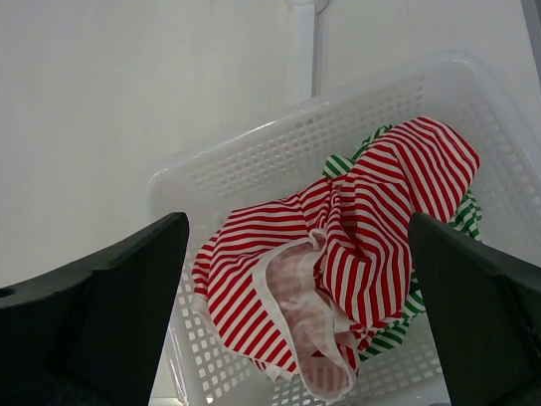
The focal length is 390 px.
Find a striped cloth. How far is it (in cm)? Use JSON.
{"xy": [302, 276], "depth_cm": 30.9}
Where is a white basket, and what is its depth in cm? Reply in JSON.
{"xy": [532, 221], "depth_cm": 34.2}
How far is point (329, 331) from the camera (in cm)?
30.0
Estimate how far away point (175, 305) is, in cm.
33.3
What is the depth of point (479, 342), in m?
0.092
